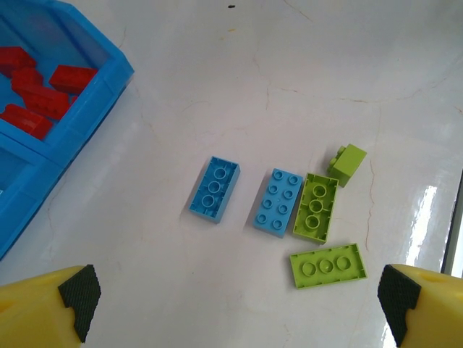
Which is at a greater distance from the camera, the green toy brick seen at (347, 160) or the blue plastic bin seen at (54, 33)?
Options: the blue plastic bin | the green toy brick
the blue plastic bin
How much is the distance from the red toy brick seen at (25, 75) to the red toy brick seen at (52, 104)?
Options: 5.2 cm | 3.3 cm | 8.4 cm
8.4 cm
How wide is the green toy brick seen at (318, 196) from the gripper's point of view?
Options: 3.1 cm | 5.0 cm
3.1 cm
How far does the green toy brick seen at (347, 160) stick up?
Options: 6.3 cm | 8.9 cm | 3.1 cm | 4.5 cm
3.1 cm
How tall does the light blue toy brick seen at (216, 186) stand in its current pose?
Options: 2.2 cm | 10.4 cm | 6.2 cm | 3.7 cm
2.2 cm
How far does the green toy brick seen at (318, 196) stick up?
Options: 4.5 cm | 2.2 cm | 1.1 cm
2.2 cm
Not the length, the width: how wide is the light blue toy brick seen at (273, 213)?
3.0 cm
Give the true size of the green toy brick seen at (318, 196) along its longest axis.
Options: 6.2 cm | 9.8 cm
6.2 cm
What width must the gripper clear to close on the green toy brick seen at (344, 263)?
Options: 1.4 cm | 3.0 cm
3.0 cm
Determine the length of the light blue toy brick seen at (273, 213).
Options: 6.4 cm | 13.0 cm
6.4 cm
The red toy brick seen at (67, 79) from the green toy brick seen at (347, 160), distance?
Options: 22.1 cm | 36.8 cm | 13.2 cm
36.8 cm
